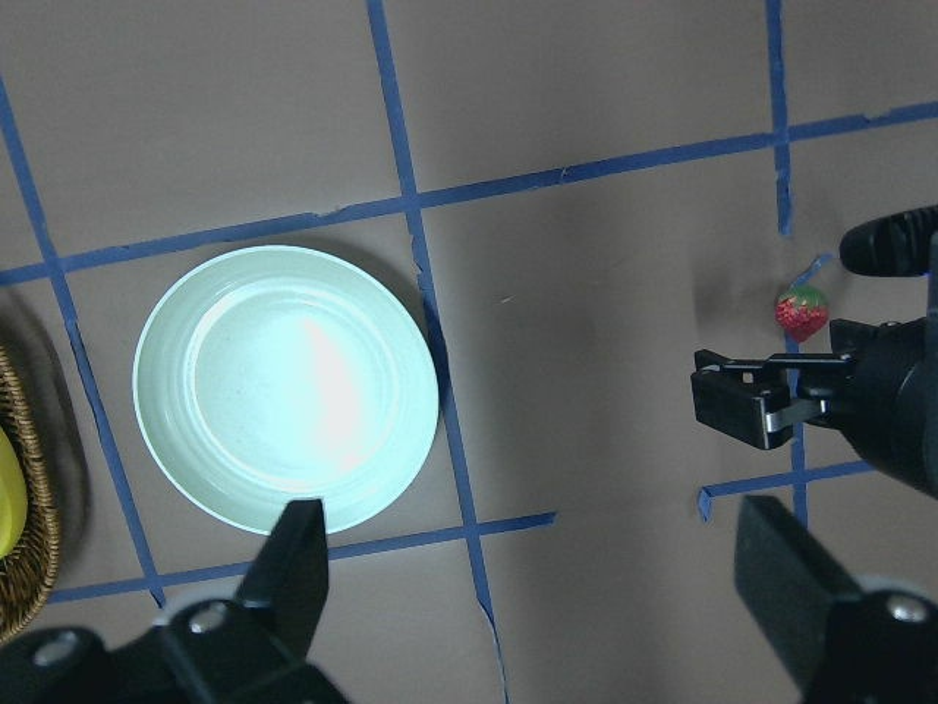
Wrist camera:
The plate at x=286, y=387 lies ahead of the gripper tips, along the gripper axis, by 297 mm.
The side offset from the fingertips to the plate works out to 149 mm left.
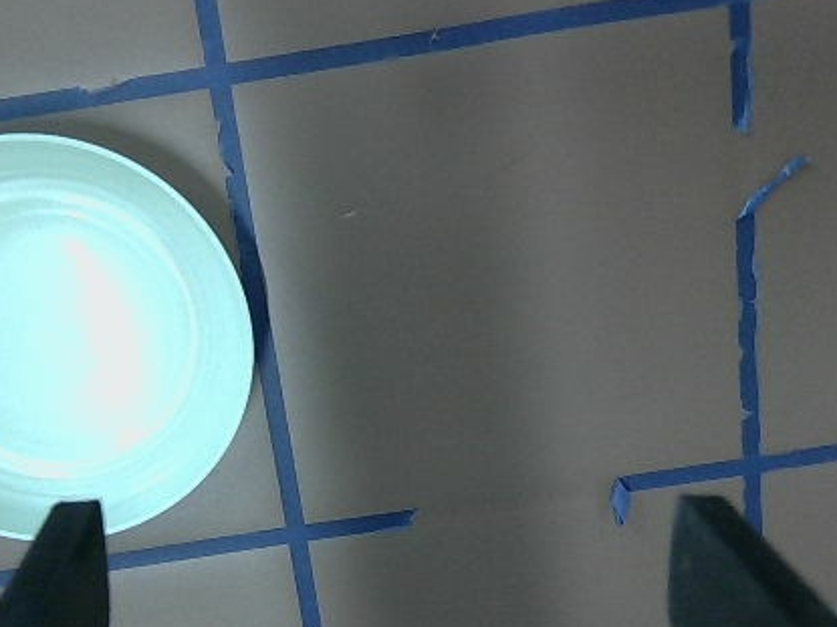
The pale mint plate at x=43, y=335 lies ahead of the gripper tips, along the gripper axis, by 291 mm.
The side offset from the fingertips to the pale mint plate works out to 151 mm left.
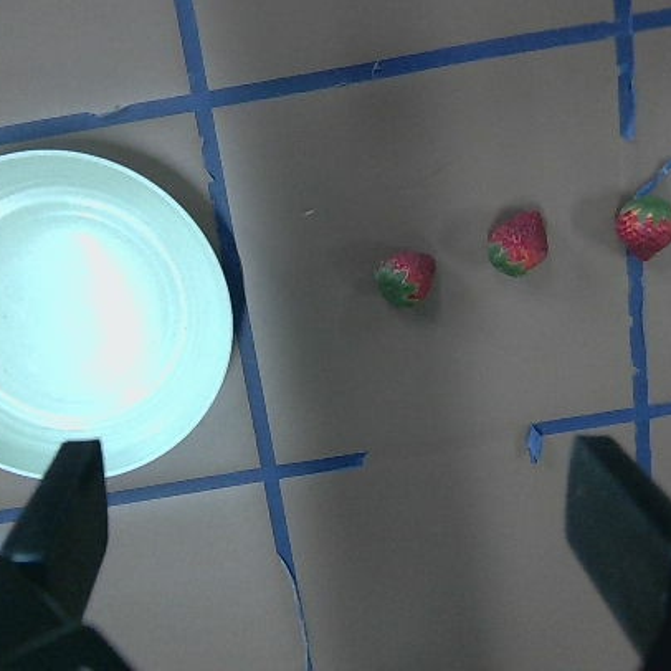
The plate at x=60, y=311 lies ahead of the gripper tips, along the gripper axis, by 293 mm.
The side offset from the fingertips to the plate works out to 148 mm left.
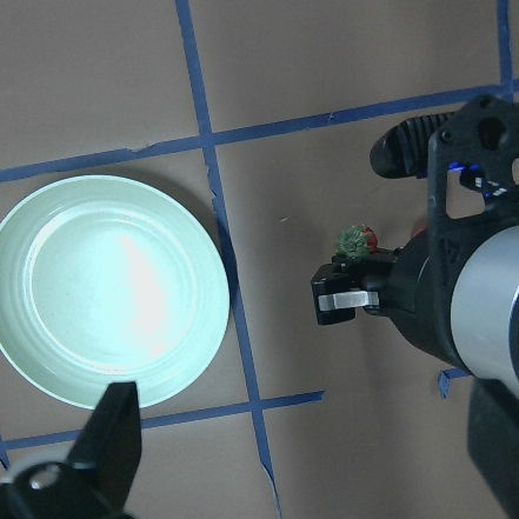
The plate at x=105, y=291 lies ahead of the gripper tips, along the gripper axis, by 293 mm.
The side offset from the fingertips to the plate works out to 150 mm left.
